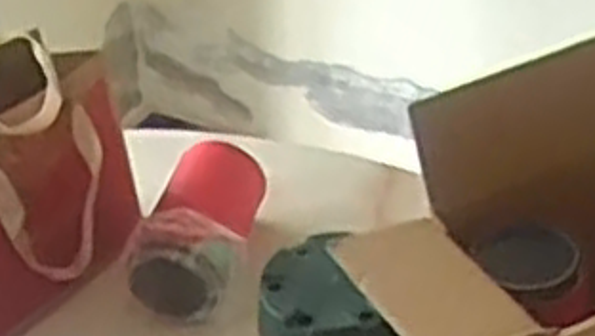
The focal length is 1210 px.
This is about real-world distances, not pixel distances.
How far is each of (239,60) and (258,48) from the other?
0.197 feet

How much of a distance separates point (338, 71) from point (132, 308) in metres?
1.174

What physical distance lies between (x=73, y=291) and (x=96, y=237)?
4.9 centimetres

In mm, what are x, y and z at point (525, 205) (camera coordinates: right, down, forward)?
(173, 28, 914)

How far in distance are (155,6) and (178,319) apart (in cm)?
127.1

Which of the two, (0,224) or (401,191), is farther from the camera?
(401,191)

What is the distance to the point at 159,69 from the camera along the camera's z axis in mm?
2306

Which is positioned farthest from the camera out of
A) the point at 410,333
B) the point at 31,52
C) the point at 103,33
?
the point at 103,33

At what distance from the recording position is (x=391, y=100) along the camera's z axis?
211.9 centimetres

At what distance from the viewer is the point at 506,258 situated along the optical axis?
887mm

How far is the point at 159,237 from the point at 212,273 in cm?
5.3

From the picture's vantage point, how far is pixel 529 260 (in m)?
0.878

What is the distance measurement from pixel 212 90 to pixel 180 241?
1369 millimetres

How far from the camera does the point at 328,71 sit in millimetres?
2126

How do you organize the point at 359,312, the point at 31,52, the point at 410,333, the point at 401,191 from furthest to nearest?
the point at 401,191 → the point at 31,52 → the point at 359,312 → the point at 410,333

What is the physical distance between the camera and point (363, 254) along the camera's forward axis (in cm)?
76.9

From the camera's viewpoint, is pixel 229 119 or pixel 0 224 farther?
pixel 229 119

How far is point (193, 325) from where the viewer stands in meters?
0.998

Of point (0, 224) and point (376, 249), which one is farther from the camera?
point (0, 224)

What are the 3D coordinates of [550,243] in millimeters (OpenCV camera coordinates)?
(180, 54, 853)

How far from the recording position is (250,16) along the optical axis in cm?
208.5

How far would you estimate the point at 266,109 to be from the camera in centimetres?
231.5

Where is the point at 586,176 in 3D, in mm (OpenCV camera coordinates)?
(216, 6, 900)
